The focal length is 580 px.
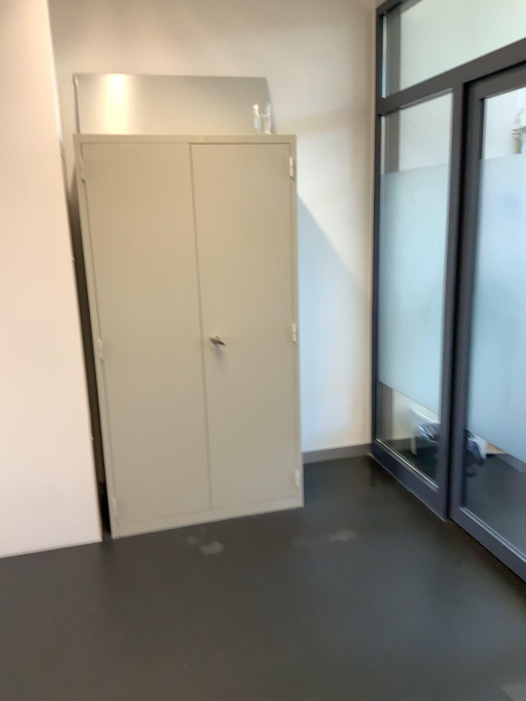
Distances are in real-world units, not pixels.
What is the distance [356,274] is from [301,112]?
0.97m

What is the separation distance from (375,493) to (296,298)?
3.92 ft

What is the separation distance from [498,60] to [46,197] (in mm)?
1945

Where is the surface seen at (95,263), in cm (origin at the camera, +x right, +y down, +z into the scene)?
(-74, -36, 262)

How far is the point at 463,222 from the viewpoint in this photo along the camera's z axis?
2.65 metres

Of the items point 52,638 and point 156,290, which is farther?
point 156,290

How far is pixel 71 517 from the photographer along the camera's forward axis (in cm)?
284

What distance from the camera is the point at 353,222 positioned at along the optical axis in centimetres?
345

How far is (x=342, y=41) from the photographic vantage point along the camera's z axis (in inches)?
127

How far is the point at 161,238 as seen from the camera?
8.77 ft

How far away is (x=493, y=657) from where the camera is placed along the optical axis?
2.05 m

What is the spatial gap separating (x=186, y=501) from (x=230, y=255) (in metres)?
1.26

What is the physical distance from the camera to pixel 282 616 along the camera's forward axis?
2279mm

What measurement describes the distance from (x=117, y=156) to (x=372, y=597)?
214 centimetres

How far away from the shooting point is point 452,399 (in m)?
2.84

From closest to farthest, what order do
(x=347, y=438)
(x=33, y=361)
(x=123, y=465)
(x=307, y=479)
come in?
1. (x=33, y=361)
2. (x=123, y=465)
3. (x=307, y=479)
4. (x=347, y=438)

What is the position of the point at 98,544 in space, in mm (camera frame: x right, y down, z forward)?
(-789, 977, 2826)

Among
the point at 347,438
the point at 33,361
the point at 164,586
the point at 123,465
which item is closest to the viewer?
the point at 164,586

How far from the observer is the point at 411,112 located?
344 cm

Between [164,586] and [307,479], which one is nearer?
[164,586]

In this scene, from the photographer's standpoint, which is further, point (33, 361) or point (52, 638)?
point (33, 361)

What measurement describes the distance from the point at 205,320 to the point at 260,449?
738 mm

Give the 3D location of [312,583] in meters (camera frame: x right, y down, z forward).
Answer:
(0.21, 1.02, 2.48)
